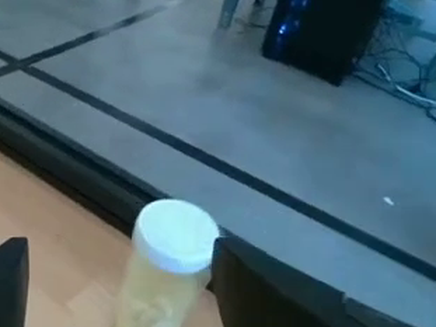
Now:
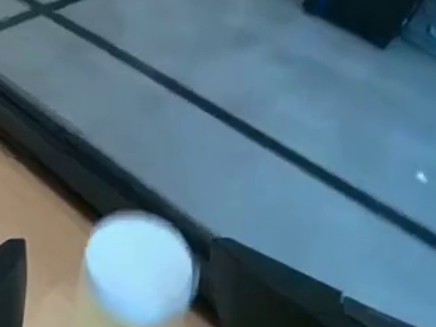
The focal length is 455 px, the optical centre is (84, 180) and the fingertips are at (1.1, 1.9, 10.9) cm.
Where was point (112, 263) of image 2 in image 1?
[162, 234]
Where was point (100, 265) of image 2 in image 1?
[150, 236]
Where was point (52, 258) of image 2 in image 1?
[87, 261]
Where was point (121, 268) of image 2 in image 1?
[168, 236]
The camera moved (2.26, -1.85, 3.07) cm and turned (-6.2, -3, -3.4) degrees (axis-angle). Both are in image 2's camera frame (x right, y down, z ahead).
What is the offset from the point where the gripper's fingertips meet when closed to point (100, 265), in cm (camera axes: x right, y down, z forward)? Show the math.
Same point in image 1: (150, 236)
Lens distortion: small
With the camera's turn undone = (150, 236) rotated by (6.2, 3, 3.4) degrees = (172, 191)
Shift in y = 191 - 265 = -74 px
Pixels from centre = 191 - 180 = 11 px
Depth = (focal length × move down - pixels from centre × move ahead) / shift = (455 × (-1.85) - 11 × 3.07) / (-74) = (-841.75 - 33.77) / (-74) = -875.52 / (-74) = 11.8 cm
Right of the camera = (x - centre x) × depth / focal length = (100 - 84) × 11.8 / 455 = 0.4 cm
Down from the camera = (y - centre y) × depth / focal length = (265 - 180) × 11.8 / 455 = 2.2 cm
Offset = (right, down, depth) - fingertips = (0.4, 2.2, 11.8) - (1.1, 1.9, 10.9) = (-0.7, 0.3, 0.9) cm
Between the fingers? maybe
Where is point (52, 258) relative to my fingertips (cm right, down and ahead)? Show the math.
Same point in image 1: (87, 261)
Lens distortion: small
With the camera's turn undone = (87, 261) rotated by (6.2, 3, 3.4) degrees = (107, 212)
Shift in x = 107 - 52 = 55 px
Pixels from centre = 107 - 84 = 23 px
Depth = (focal length × move right - pixels from centre × move ahead) / shift = (455 × 2.26 - 23 × 3.07) / 55 = (1028.3 - 70.61) / 55 = 957.69 / 55 = 17.4 cm
Right of the camera = (x - centre x) × depth / focal length = (52 - 84) × 17.4 / 455 = -1.2 cm
Down from the camera = (y - centre y) × depth / focal length = (258 - 180) × 17.4 / 455 = 3.0 cm
Offset = (right, down, depth) - fingertips = (-1.2, 3.0, 17.4) - (1.1, 1.9, 10.9) = (-2.3, 1.1, 6.5) cm
Between the fingers? no
